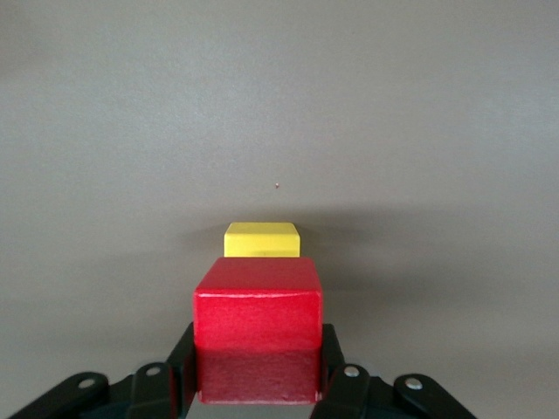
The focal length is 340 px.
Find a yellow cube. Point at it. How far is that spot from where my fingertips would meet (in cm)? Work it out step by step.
Where the fingertips would meet: pixel (260, 341), depth ≈ 16.4 cm
Yellow cube: pixel (261, 240), depth ≈ 22.1 cm
Forward = object depth − fingertip depth = 22.1 − 16.4 = 5.7 cm
Right of the fingertips ≈ -0.3 cm
Down from the fingertips ≈ -4.4 cm
Distance = √(forward² + right² + down²) = √(5.7² + (-0.3)² + (-4.4)²) = 7.2 cm
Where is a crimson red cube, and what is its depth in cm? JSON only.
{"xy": [258, 327], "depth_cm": 13.9}
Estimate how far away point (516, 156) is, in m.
0.272
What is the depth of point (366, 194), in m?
0.271
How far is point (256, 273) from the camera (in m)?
0.161
